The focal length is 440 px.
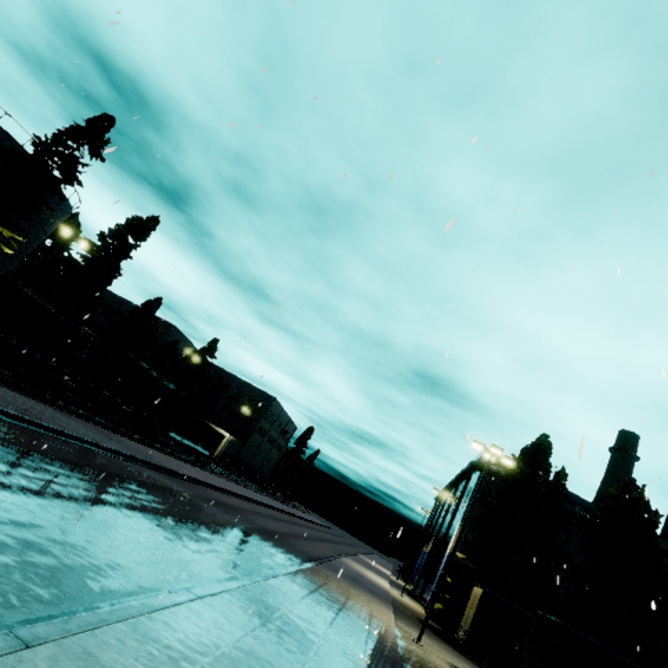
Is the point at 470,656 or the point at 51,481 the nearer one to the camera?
the point at 51,481

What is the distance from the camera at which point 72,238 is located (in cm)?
3416

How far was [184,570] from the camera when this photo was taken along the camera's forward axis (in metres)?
12.5

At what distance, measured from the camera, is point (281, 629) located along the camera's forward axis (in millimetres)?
11078

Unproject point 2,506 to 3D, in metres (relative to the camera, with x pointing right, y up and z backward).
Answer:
(-6.52, -3.40, -9.77)

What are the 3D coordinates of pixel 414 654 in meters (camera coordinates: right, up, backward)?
(3.39, -12.98, -18.50)

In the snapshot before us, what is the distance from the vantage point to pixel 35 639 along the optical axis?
5.56 metres

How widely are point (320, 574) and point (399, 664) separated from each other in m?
10.0

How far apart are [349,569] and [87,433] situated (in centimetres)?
2229

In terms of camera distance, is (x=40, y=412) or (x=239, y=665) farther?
(x=40, y=412)

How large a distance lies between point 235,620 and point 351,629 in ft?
23.6

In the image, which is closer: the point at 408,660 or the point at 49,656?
the point at 49,656

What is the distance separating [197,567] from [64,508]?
391cm

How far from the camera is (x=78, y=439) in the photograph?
879 inches

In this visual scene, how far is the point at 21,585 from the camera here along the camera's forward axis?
7240 millimetres

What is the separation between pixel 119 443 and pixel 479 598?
22526mm

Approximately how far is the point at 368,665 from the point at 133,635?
799 centimetres

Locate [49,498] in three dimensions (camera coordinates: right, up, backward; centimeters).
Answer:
(-693, -401, -1197)

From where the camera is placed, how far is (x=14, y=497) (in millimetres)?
10693

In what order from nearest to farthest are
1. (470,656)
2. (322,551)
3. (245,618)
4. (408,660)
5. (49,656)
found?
(49,656) → (245,618) → (408,660) → (470,656) → (322,551)

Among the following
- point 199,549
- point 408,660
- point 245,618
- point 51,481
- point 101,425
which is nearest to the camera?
point 245,618

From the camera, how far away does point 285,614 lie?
41.3 ft

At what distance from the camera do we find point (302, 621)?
1286 centimetres
